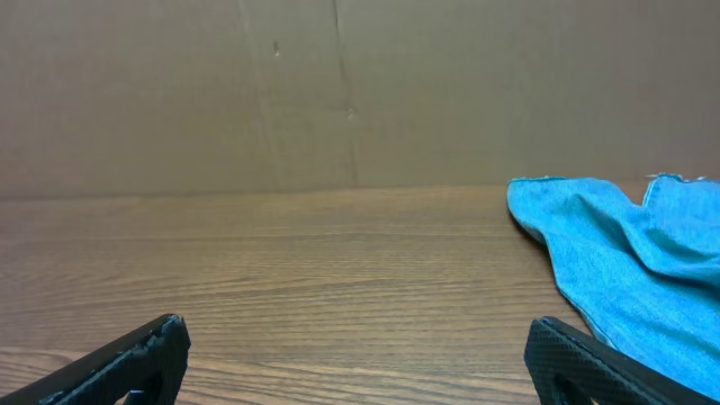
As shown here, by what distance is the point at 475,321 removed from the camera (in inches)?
13.37

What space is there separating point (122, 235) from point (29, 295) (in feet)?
0.475

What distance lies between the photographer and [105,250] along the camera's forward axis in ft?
1.768

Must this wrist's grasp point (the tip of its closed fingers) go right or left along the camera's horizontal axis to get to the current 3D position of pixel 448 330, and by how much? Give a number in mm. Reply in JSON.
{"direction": "right", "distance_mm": 84}

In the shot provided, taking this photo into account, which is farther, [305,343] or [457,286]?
[457,286]

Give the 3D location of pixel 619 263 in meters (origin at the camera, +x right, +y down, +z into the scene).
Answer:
(0.256, 0.061, 0.353)

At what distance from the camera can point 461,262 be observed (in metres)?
0.423

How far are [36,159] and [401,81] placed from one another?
2.436 feet

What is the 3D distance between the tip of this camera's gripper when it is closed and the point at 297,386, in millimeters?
238

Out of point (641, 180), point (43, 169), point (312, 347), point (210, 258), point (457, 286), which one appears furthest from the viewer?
point (43, 169)

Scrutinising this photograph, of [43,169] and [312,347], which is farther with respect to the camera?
[43,169]

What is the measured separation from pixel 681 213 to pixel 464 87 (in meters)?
0.325

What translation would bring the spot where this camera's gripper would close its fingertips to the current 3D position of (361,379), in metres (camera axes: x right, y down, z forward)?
(0.004, 0.111, 0.201)

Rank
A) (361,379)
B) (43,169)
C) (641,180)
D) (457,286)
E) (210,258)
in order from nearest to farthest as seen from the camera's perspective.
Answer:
(361,379), (457,286), (210,258), (641,180), (43,169)

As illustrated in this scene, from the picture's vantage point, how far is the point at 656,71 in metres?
0.502

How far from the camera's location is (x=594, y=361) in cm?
6.9

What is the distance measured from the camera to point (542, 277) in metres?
0.386

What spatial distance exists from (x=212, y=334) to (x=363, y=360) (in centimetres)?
15.7

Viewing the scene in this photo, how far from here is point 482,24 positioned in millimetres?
508

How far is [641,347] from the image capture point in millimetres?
282

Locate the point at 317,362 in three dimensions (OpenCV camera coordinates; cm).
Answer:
(-3.4, 14.0, 31.5)

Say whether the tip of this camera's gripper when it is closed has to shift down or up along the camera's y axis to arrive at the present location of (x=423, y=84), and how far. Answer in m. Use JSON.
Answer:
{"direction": "up", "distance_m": 0.212}

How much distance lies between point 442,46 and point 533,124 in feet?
0.603

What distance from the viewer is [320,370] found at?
0.308 m

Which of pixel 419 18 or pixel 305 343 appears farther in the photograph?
pixel 419 18

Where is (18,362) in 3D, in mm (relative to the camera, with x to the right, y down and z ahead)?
(-328, 157, 352)

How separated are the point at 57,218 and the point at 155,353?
30.76 inches
